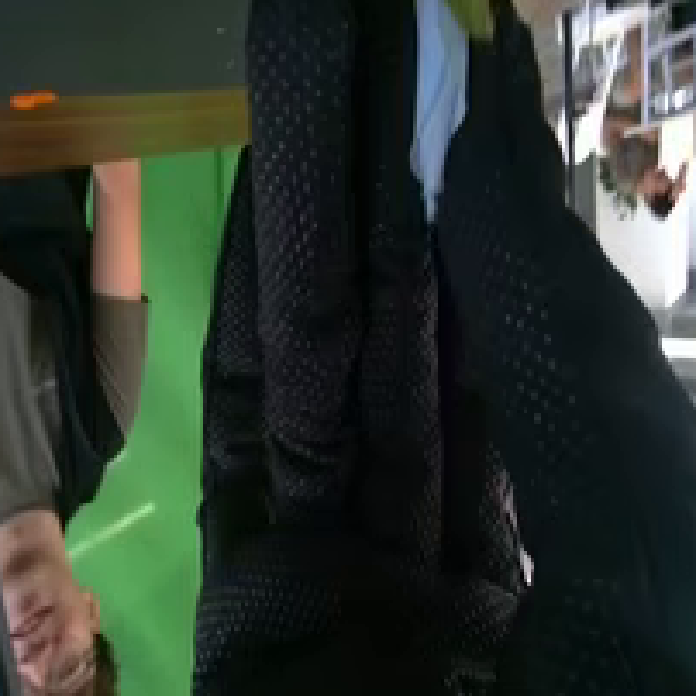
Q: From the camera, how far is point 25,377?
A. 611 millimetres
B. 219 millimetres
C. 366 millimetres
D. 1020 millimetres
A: A
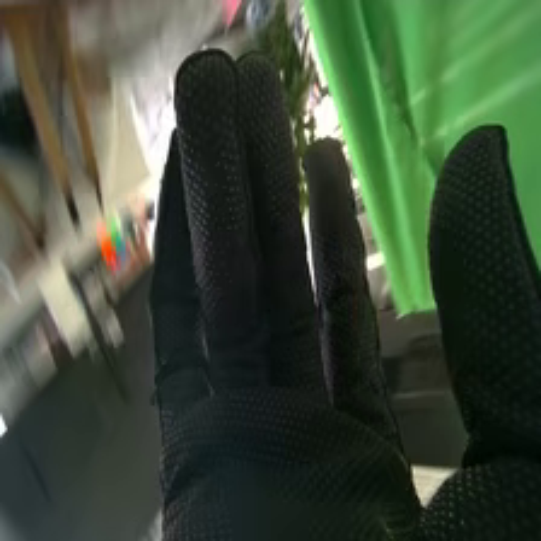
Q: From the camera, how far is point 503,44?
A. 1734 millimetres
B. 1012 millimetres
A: B
